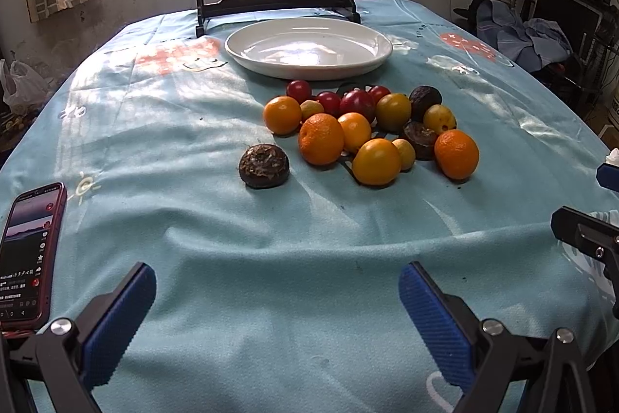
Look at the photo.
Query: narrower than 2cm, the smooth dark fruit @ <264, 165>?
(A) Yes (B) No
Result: B
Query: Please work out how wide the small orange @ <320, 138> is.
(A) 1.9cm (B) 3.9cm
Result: B
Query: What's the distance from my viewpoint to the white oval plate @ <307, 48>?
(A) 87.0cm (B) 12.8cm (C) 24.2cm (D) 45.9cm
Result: D
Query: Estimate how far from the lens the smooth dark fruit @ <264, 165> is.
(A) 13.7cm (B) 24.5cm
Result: B
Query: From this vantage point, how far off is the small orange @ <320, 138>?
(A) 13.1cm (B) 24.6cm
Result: B
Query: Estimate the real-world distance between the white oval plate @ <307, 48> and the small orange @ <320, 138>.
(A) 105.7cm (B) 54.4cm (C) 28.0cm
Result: C
